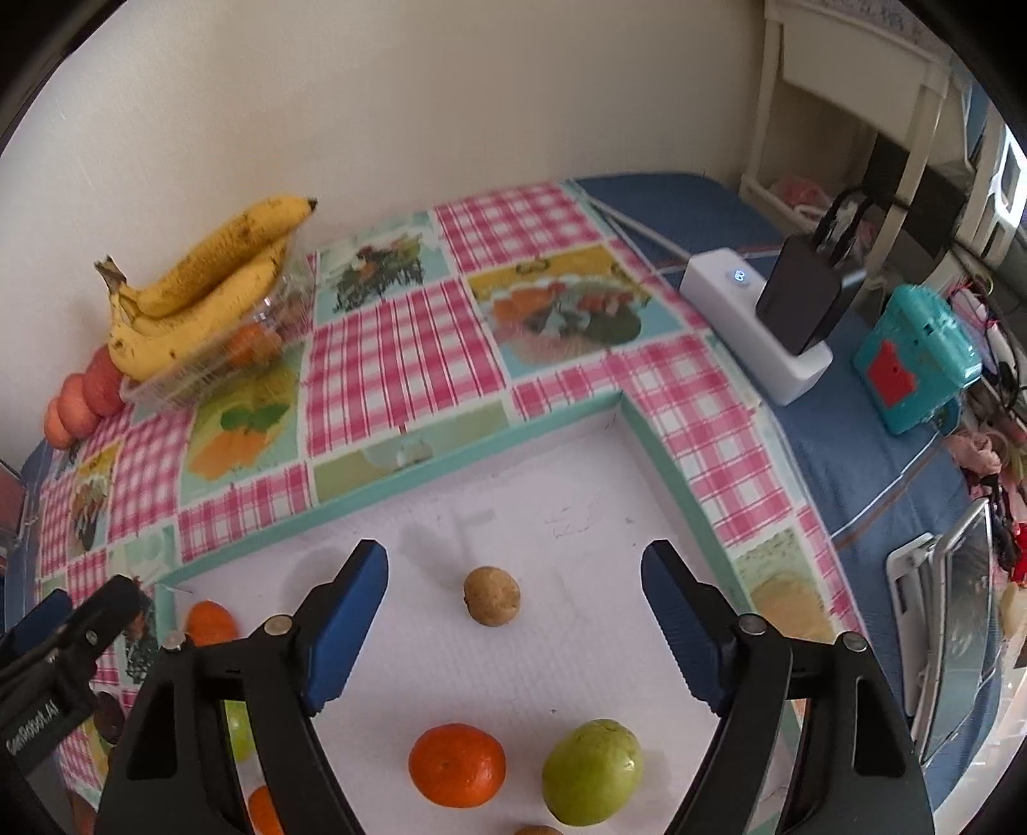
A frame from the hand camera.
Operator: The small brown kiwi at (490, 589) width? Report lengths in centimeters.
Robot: 2.3 centimeters
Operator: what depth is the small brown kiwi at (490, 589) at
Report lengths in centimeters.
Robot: 15.1 centimeters
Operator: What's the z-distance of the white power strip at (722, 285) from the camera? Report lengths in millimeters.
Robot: 219 millimeters
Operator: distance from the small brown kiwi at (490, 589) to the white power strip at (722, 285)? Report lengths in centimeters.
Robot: 23.0 centimeters
